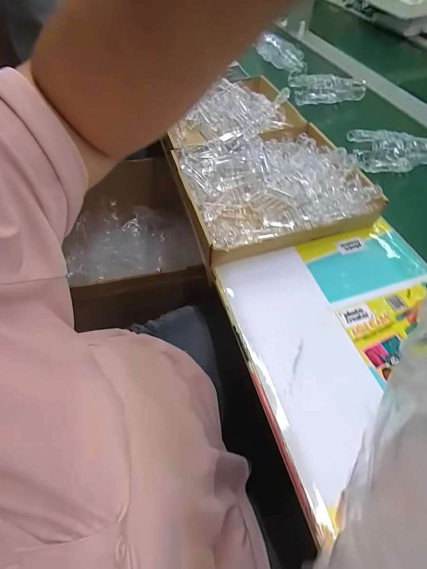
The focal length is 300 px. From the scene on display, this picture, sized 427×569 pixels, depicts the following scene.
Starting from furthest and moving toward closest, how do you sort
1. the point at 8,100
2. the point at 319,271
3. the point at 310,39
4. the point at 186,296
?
the point at 310,39
the point at 186,296
the point at 319,271
the point at 8,100

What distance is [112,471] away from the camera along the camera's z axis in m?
0.229

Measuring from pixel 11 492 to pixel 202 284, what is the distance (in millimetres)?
470

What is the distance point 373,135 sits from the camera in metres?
0.638

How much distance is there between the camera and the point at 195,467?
0.377m

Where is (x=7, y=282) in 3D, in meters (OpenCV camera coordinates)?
(-0.147, -0.002, 0.208)

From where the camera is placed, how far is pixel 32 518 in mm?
181

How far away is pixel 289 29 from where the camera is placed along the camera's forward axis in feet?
3.716

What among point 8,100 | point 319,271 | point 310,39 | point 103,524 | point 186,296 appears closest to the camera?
point 8,100

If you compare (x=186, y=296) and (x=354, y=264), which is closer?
(x=354, y=264)

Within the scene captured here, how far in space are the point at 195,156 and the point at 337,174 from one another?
26.7 cm

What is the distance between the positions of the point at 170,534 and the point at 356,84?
3.360ft

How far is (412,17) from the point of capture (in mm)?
1014

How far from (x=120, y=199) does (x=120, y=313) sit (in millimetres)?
503

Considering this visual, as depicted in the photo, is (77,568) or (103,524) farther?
(103,524)

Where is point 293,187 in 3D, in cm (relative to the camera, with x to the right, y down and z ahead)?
(14.6, -18.0, 54.2)

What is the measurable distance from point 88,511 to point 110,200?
90.2cm

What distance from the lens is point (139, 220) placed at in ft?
3.323

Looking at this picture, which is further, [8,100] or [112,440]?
[112,440]

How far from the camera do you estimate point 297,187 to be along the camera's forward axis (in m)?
0.539

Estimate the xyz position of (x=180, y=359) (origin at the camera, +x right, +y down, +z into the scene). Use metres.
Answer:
(-0.056, 0.125, 0.519)

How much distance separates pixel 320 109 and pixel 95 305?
0.775 metres

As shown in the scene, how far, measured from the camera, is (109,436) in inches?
9.33
